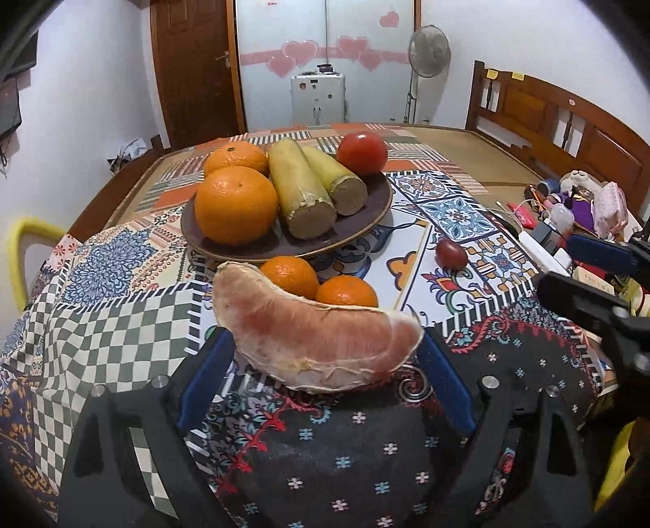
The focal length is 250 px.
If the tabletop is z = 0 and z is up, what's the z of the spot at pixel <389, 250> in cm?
0.0
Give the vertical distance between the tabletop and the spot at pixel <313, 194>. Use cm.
4.6
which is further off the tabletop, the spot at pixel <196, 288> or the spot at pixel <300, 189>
spot at pixel <300, 189>
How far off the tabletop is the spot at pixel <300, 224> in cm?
2.8
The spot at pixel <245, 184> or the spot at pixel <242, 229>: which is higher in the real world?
spot at pixel <245, 184>
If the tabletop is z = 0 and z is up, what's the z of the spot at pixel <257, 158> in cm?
5.4
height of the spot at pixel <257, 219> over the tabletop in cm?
3.8
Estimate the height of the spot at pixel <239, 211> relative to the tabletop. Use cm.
4.7
